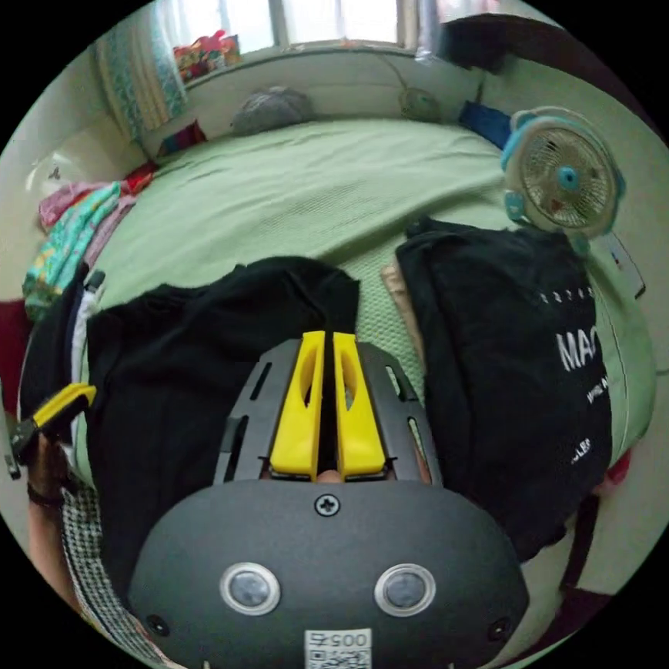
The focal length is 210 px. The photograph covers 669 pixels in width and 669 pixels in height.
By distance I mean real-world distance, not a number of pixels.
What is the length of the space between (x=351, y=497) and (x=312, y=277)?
0.223 meters

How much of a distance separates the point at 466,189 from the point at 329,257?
12.11 inches

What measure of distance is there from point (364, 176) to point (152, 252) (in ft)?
1.492

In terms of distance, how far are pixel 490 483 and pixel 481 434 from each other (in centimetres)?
3.8

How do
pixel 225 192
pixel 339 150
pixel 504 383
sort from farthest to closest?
pixel 339 150 > pixel 225 192 > pixel 504 383

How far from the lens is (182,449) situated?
17.9 centimetres

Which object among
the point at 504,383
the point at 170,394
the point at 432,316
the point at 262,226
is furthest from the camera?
the point at 262,226

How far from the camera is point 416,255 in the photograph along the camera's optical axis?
0.198 m

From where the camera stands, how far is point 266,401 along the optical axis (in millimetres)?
75

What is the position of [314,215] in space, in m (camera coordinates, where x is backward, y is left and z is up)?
(-0.316, 0.032, 0.191)

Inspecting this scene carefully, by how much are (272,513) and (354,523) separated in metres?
0.020

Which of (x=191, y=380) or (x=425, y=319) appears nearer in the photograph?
(x=425, y=319)

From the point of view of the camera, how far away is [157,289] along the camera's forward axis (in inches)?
9.30

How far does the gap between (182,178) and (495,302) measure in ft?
3.107

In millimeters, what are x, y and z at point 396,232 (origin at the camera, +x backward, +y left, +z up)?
(-266, -83, 139)

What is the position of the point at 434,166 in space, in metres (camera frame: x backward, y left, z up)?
(-0.392, -0.238, 0.404)

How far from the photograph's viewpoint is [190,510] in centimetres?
3.7

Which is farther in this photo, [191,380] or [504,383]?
[191,380]

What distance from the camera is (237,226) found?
12.66 inches

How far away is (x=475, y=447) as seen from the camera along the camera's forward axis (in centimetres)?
12.0

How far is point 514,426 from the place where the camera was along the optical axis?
0.115 m

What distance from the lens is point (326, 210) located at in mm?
320
